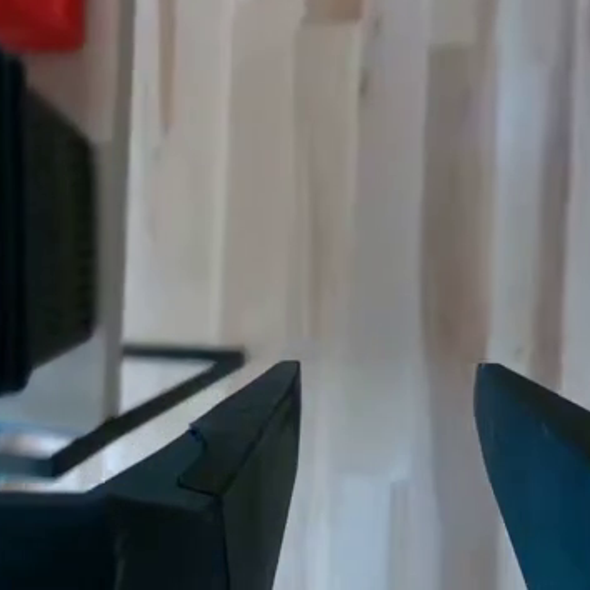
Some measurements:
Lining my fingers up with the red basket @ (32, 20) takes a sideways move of 0.13 metres to the left.
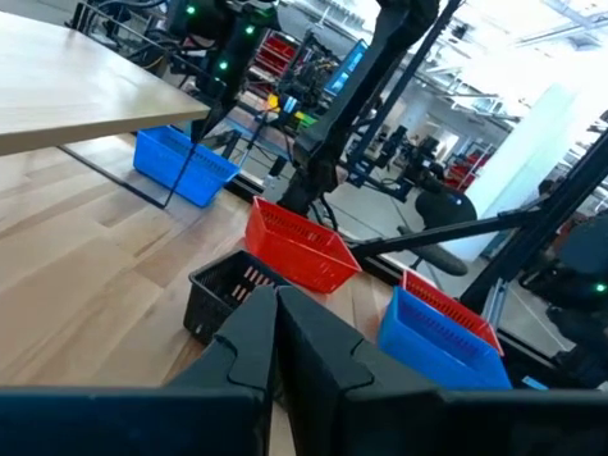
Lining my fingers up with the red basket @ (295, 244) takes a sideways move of 0.05 metres to the right.
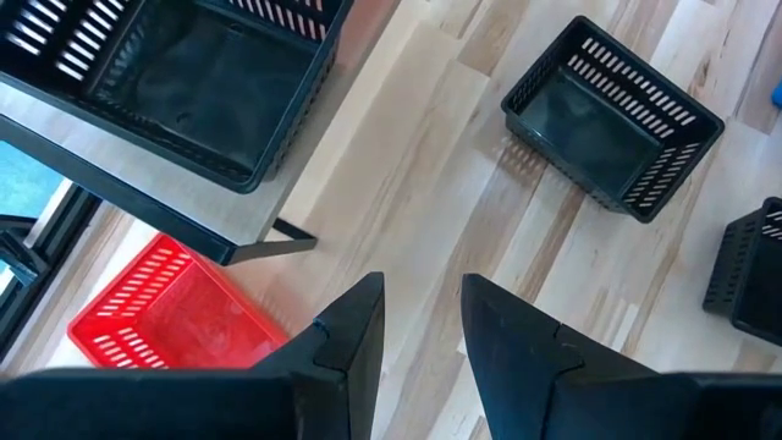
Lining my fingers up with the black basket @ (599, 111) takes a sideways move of 0.19 metres to the right.
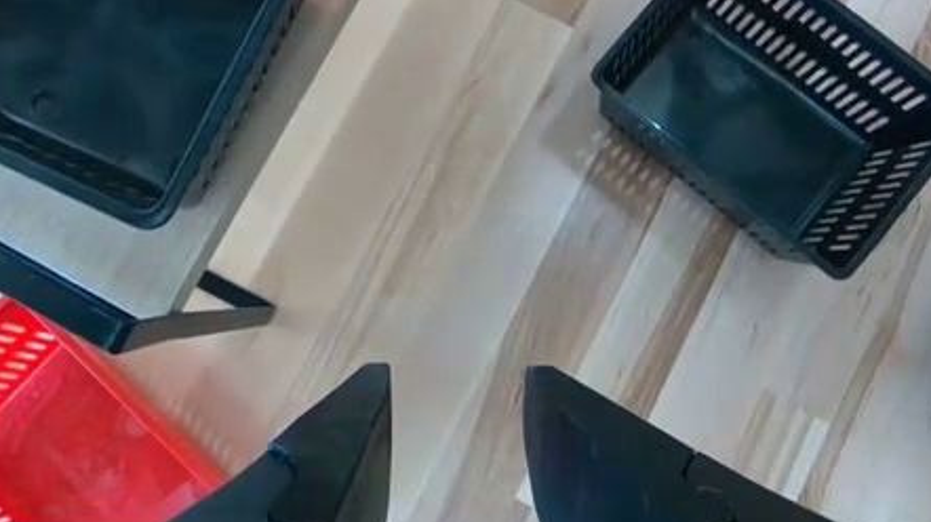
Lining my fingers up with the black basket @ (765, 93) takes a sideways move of 0.19 metres to the right.
